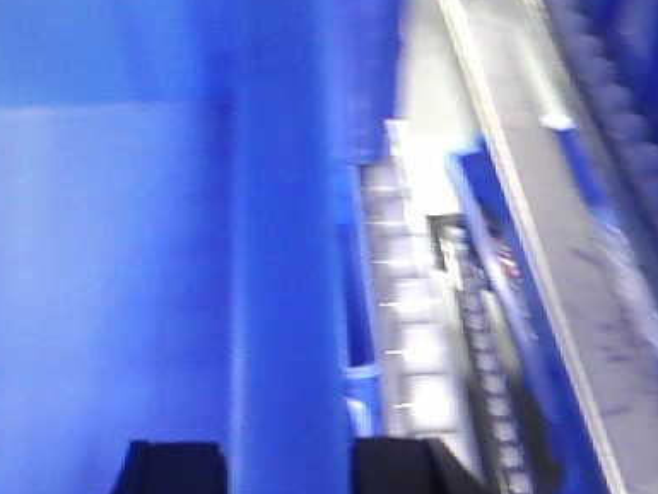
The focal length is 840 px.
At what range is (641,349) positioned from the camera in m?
0.409

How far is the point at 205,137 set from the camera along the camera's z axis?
34.1 centimetres

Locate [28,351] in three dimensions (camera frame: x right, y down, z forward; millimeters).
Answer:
(-102, 36, 280)

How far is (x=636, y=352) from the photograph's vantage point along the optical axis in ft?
1.336

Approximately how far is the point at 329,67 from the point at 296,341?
0.227ft

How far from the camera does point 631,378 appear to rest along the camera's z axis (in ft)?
1.300

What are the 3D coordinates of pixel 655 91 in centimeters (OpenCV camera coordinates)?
(20.8, -10.0, 56.0)

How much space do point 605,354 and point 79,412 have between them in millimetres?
252

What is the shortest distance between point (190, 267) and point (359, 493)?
21.2cm

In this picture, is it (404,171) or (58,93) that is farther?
(404,171)

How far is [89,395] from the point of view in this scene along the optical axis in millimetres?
274

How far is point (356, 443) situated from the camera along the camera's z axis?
110mm

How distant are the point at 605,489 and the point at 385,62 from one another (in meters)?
0.258

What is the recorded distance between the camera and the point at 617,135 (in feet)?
1.884

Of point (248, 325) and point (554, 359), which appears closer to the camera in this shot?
point (248, 325)

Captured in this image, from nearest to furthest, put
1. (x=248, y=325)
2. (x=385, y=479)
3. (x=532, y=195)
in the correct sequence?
(x=385, y=479) → (x=248, y=325) → (x=532, y=195)

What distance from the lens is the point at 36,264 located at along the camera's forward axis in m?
0.296

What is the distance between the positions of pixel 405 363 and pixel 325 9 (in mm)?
292

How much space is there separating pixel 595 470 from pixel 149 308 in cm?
21.0

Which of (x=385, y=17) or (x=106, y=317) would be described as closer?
(x=106, y=317)

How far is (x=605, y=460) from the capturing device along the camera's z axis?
365 millimetres

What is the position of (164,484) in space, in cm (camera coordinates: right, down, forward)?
(-1.9, 2.8, 9.7)

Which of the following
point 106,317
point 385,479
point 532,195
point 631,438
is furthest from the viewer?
point 532,195
